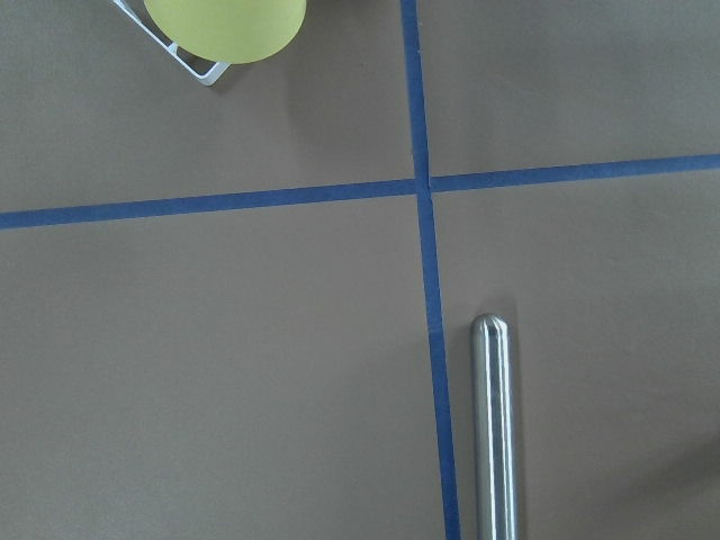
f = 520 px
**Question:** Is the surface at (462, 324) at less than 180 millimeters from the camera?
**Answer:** no

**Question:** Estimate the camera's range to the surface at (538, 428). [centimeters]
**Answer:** Estimated at 34 centimeters.

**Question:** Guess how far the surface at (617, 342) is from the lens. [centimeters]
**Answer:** Looks like 34 centimeters.

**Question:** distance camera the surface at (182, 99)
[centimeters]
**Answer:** That's 32 centimeters.

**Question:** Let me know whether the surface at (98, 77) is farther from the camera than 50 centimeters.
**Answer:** no

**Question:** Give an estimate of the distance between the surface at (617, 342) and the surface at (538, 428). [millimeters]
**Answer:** They're about 75 millimeters apart.

